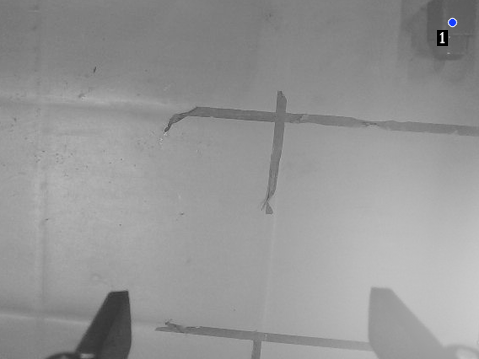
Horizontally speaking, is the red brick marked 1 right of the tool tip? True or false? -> True
